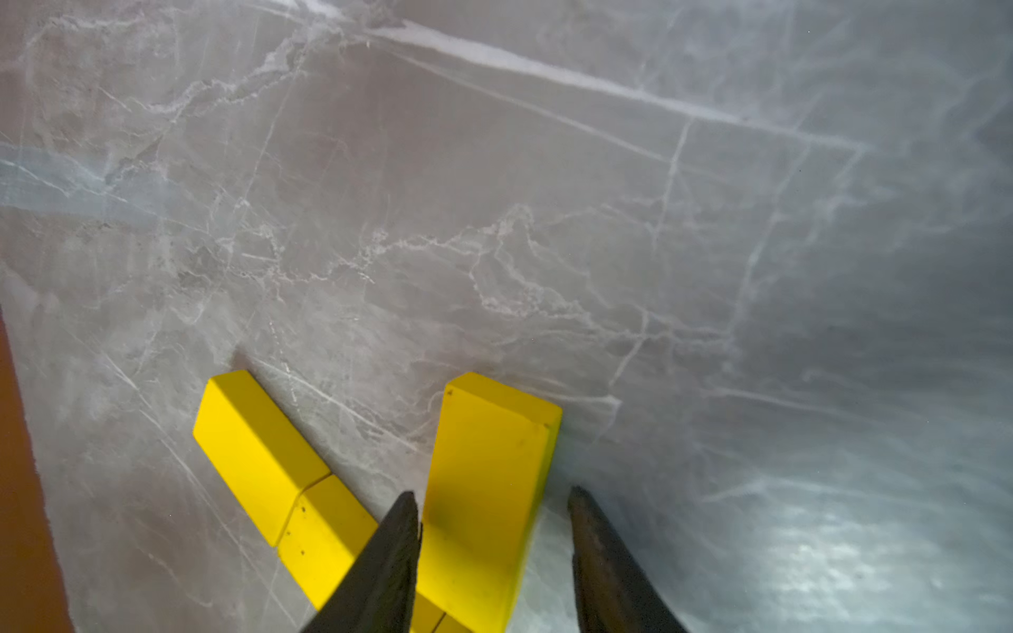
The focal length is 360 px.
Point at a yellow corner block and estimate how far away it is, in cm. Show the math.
Position in the image: (269, 464)
Endpoints: (223, 479), (290, 423)
Apparent size = √((290 − 223)² + (479 − 423)²) = 87 px
True size ≈ 3.5 cm
Distance = focal length × true size / apparent size = 360 × 3.5 / 87 = 14.5 cm
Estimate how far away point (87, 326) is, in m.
0.22
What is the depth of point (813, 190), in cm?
7.5
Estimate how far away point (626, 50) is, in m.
0.09
